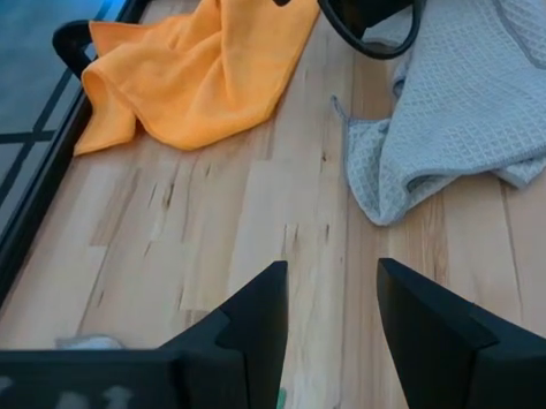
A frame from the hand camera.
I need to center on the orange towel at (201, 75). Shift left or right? left
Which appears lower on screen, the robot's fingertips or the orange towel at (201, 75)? the robot's fingertips
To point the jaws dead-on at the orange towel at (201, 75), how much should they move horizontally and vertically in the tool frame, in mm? left 124 mm, then up 56 mm
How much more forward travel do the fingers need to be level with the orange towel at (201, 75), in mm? roughly 372 mm
